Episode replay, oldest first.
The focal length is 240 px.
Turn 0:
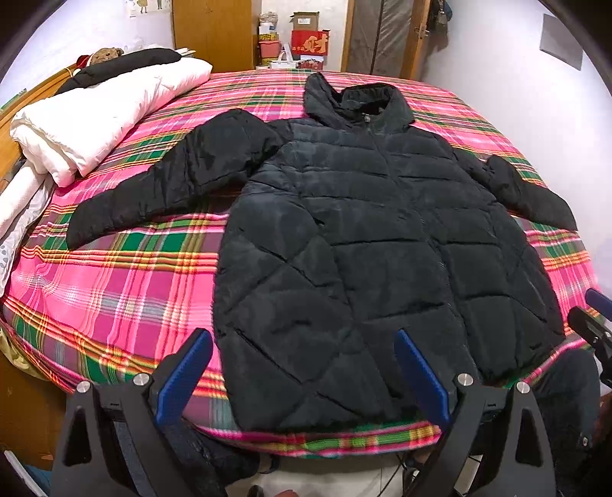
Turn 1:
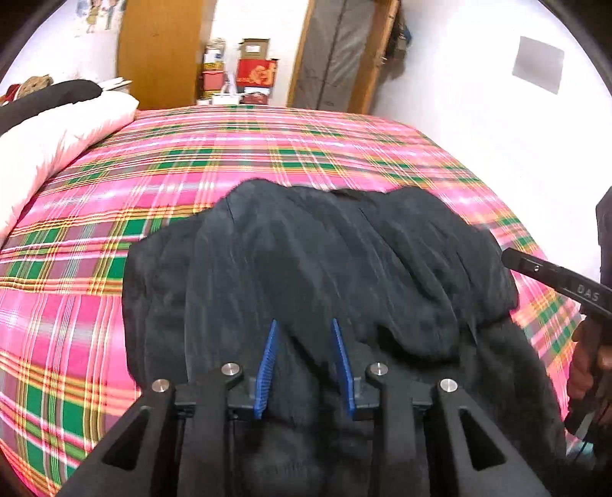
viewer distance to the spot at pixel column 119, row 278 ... 22.3 centimeters
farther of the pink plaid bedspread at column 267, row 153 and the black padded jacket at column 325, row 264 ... the pink plaid bedspread
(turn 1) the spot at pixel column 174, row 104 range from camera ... 151.8 centimeters
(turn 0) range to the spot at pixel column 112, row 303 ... 22.4 centimeters
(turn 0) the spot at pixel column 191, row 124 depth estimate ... 51.4 centimeters
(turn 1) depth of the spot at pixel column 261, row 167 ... 45.2 centimeters
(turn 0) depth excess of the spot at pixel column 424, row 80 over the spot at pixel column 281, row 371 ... 170.7 centimeters
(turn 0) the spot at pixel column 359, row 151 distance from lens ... 35.5 centimeters
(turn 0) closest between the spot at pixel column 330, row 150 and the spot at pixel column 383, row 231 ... the spot at pixel column 383, row 231
